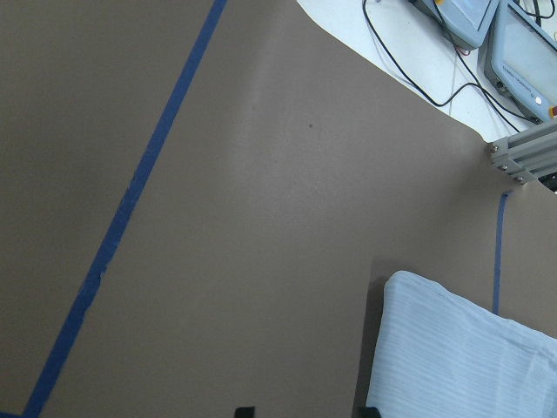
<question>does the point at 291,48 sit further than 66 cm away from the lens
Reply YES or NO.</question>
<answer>NO</answer>
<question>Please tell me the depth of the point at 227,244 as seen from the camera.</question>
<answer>31.5 cm</answer>
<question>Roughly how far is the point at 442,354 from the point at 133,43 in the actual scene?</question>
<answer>37.9 cm</answer>
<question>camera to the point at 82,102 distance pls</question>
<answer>28.7 cm</answer>
